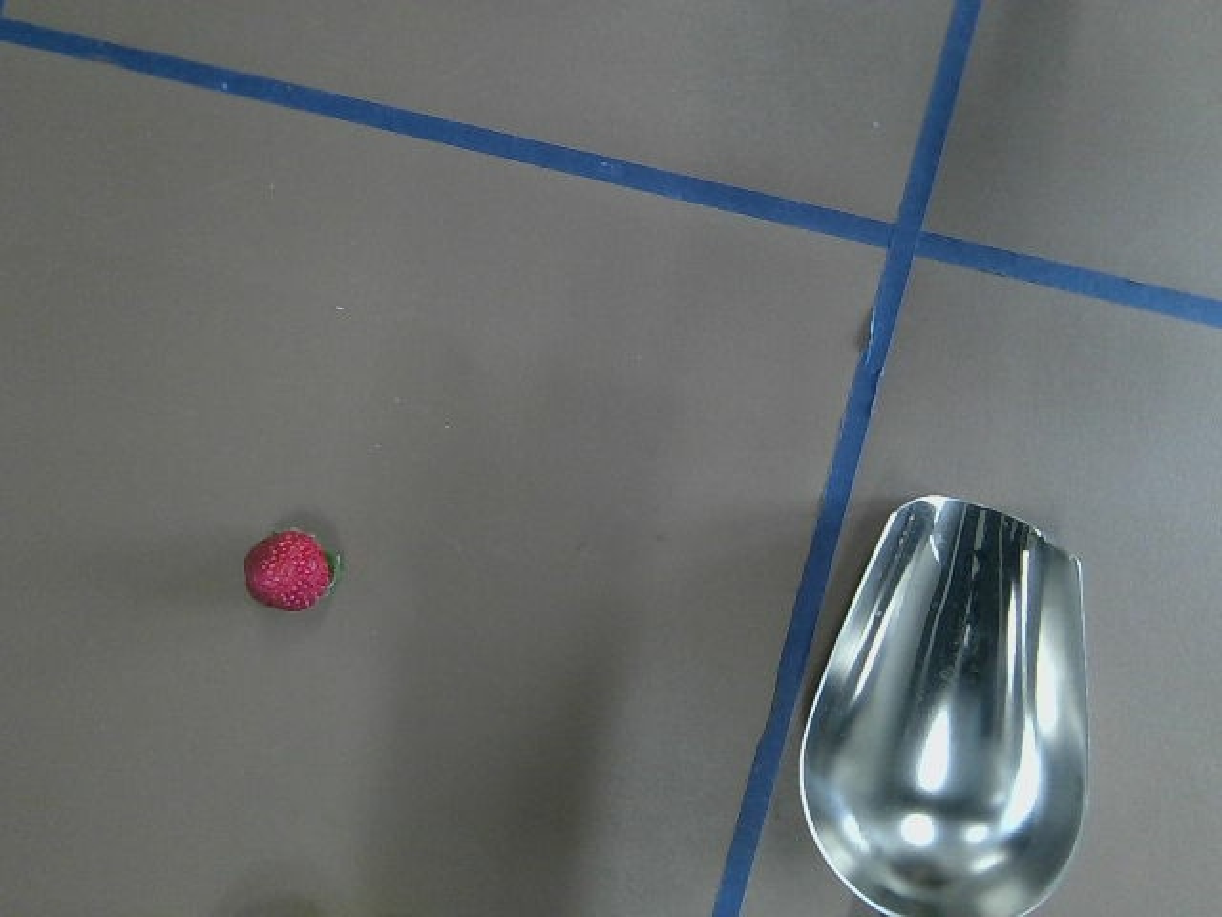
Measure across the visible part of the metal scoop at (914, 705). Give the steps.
Physical span: about 10.1 cm
Opposite edges: (810, 705), (1089, 705)
Apparent span = 1089 - 810 = 279 px
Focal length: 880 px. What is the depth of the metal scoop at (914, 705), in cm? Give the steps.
Distance from the camera = focal length * physical span / apparent span = 880 * 10.1 / 279 = 31.9 cm
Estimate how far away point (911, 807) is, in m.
0.323
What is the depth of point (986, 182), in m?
0.347
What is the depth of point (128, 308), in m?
0.372
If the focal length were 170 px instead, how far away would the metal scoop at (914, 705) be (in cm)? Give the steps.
Distance from the camera = focal length * physical span / apparent span = 170 * 10.1 / 279 = 6.2 cm
